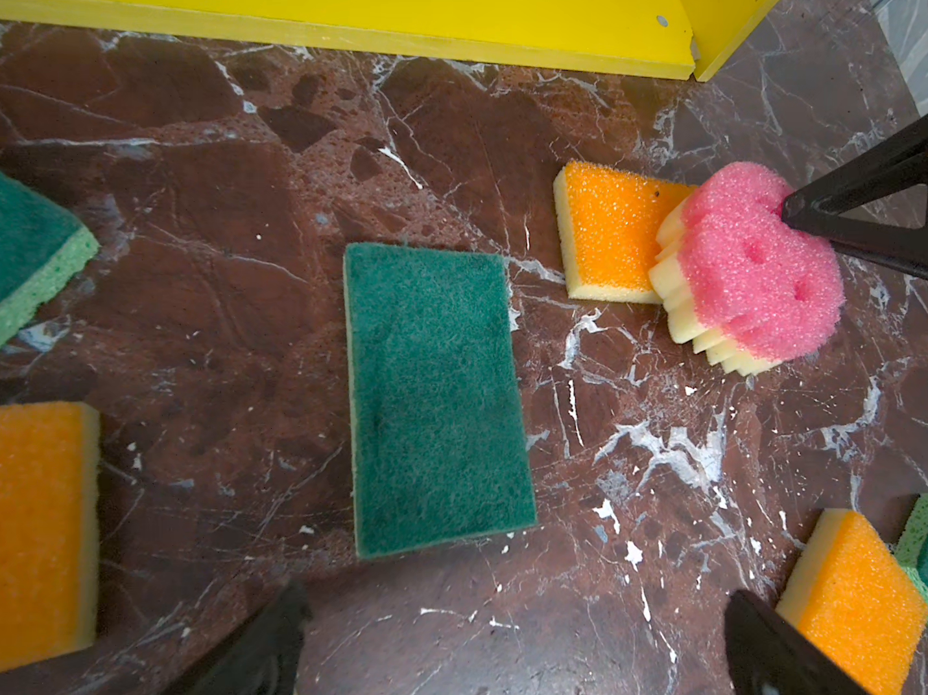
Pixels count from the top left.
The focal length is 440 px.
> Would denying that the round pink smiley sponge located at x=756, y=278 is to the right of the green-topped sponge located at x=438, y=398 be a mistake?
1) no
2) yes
2)
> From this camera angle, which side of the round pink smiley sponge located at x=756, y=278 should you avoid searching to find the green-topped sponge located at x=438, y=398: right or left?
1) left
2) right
2)
